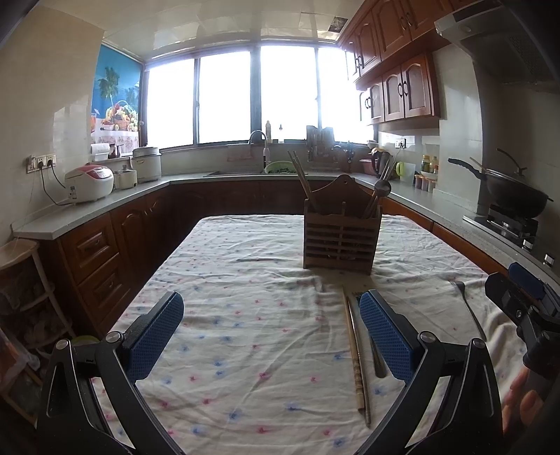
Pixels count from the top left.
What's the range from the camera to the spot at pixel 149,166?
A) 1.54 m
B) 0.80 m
A)
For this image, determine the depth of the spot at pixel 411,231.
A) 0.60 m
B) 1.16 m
A)
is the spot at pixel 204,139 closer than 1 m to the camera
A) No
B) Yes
A)
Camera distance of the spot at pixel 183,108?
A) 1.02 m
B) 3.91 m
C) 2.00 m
C)
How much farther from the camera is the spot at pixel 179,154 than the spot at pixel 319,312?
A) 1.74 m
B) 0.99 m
A)
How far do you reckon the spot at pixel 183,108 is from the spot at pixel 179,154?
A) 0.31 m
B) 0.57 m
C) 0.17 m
B)
